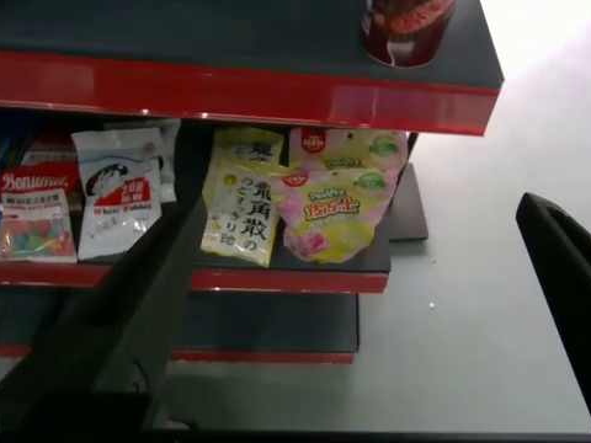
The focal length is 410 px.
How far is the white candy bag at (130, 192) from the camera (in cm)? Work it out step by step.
Real size ≈ 11.7 cm
Opposite edges: (86, 195), (159, 191)
Size in the image = √((159 − 86)² + (195 − 191)²) = 73 px
Distance = focal length × real size ÷ size in the image = 410 × 11.7 ÷ 73 = 65.7 cm
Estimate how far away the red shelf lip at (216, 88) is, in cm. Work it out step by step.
Real size ≈ 4.0 cm
Opposite edges: (214, 118), (218, 67)
Size in the image = √((218 − 214)² + (118 − 67)²) = 51 px
Distance = focal length × real size ÷ size in the image = 410 × 4.0 ÷ 51 = 32.2 cm
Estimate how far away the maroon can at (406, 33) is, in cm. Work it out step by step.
Real size ≈ 6.0 cm
Opposite edges: (362, 33), (443, 33)
Size in the image = 443 − 362 = 81 px
Distance = focal length × real size ÷ size in the image = 410 × 6.0 ÷ 81 = 30.4 cm
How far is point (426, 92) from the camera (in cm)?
32.1
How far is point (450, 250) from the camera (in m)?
1.292
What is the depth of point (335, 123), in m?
0.334
